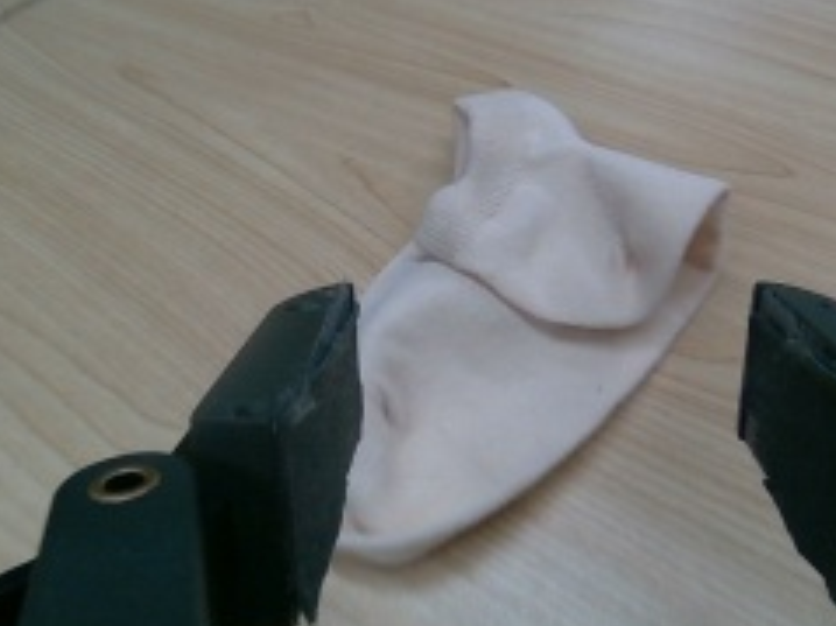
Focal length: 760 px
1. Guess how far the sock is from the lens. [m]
0.193 m
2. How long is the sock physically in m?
0.111 m
